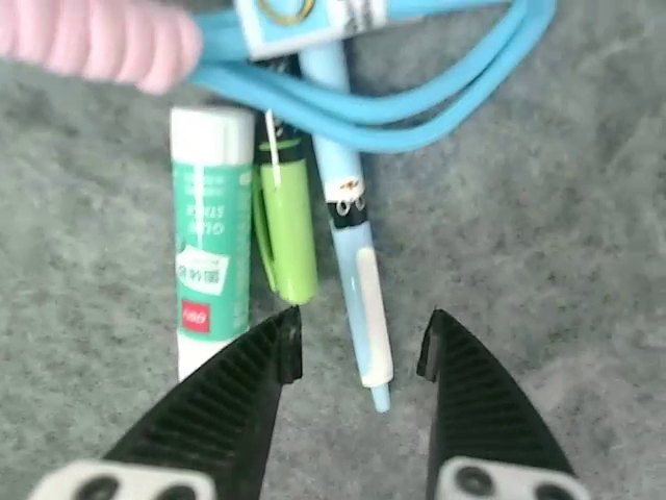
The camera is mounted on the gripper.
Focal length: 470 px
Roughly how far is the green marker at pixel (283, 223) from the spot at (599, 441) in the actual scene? 14.0 centimetres.
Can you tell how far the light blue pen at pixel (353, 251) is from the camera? 13.3 centimetres.
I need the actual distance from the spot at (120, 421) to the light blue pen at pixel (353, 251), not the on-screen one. 10.2 centimetres.
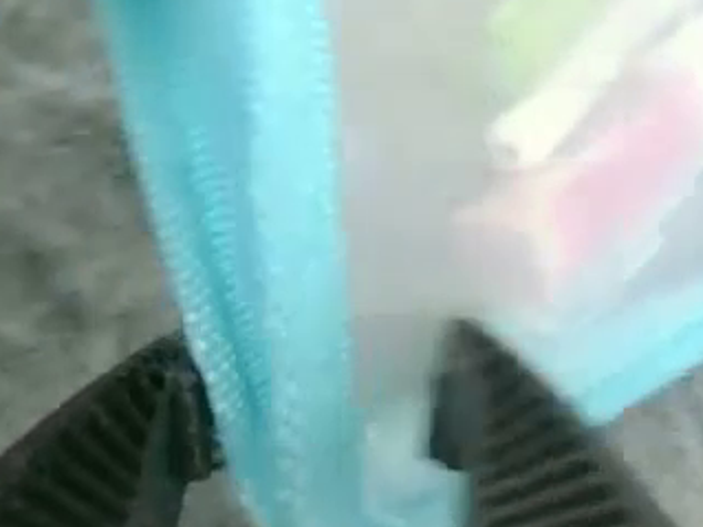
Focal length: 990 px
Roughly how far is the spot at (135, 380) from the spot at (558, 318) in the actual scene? 9.4 centimetres.
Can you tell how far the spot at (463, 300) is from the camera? 17.5 centimetres.
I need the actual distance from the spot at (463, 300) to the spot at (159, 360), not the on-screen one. 6.8 centimetres.
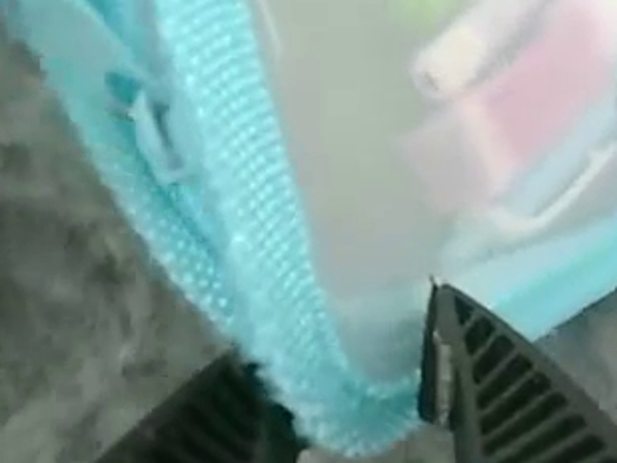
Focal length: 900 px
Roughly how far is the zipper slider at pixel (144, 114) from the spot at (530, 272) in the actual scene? 9.8 centimetres.
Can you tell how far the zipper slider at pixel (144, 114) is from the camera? 12.3 centimetres.
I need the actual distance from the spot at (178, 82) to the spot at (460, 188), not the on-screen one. 8.2 centimetres.
